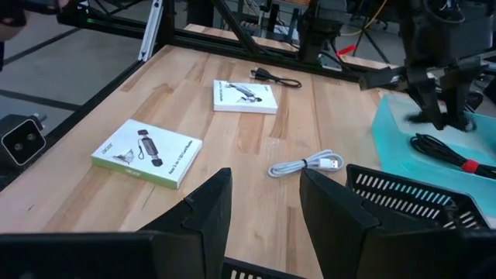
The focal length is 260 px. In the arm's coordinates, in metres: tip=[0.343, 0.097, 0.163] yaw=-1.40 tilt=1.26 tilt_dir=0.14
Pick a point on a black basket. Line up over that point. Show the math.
Black basket: pixel (422, 201)
Spot straight below the gripper: below the picture
Gap right in the picture ≈ 0.224 m
Gap up in the picture ≈ 0.126 m
Picture right, in the arm's axes = (cos(yaw), sin(yaw)) = (cos(-1.40), sin(-1.40)) = (0.170, -0.985)
Picture up, in the arm's axes = (-sin(yaw), cos(yaw)) = (0.985, 0.170)
Move = gap right × picture right + gap up × picture up = 0.224 × (0.170, -0.985) + 0.126 × (0.985, 0.170) = (0.162, -0.199) m
Goal = tip + move = (0.343, 0.097) + (0.162, -0.199) = (0.505, -0.102) m
Length of the move = √(0.162² + (-0.199)²) = 0.257 m
Lined up to begin with (within 0.02 m)? 0.257 ≥ 0.02, so no
